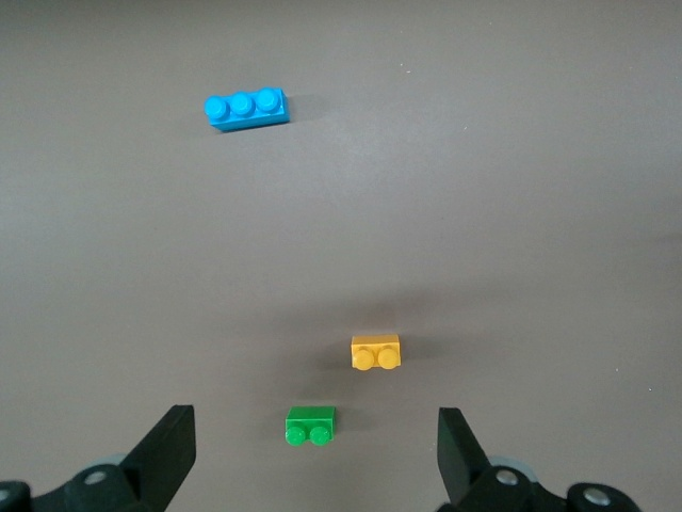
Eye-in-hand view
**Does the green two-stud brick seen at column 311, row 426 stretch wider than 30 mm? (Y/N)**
Y

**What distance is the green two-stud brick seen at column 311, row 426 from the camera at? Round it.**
21 in

